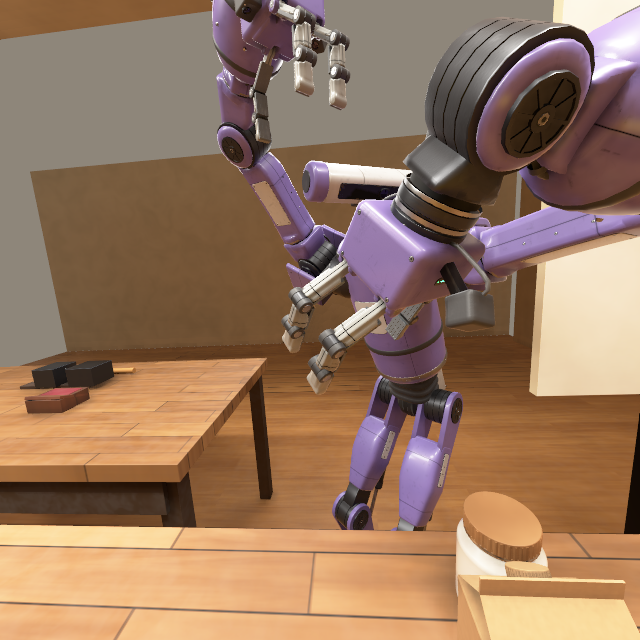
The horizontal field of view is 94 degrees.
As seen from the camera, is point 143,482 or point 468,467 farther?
point 468,467

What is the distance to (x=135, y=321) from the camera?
5445mm

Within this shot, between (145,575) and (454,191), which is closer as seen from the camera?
(454,191)

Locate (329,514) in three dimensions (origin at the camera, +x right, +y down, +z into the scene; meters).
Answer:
(0.049, 1.012, 1.549)

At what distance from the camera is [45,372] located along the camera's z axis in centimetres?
130.3

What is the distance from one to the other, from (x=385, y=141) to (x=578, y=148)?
5235 millimetres

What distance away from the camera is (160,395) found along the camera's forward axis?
1.186 m

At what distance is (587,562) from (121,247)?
20.908ft

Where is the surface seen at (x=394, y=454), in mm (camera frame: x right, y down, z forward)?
(502, 907, 2009)

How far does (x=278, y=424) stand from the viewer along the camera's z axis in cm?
249.3

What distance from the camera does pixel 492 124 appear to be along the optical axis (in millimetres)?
161

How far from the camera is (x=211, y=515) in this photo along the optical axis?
1588 mm

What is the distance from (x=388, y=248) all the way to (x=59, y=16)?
350.1cm

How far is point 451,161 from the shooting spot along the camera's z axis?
0.190 metres

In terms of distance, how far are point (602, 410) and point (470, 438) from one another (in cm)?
124.5

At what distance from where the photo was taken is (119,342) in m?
5.541

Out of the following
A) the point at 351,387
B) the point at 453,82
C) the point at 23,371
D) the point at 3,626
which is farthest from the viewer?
the point at 351,387

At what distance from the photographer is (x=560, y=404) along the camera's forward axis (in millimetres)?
2551

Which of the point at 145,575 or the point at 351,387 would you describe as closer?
the point at 145,575

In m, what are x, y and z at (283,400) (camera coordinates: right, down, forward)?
(-0.362, 0.797, 2.951)

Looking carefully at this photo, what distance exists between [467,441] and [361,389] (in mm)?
1179

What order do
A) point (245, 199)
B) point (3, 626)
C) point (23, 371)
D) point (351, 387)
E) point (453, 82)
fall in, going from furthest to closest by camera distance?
point (245, 199) > point (351, 387) > point (23, 371) > point (3, 626) > point (453, 82)

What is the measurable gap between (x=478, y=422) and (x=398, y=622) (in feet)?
7.721
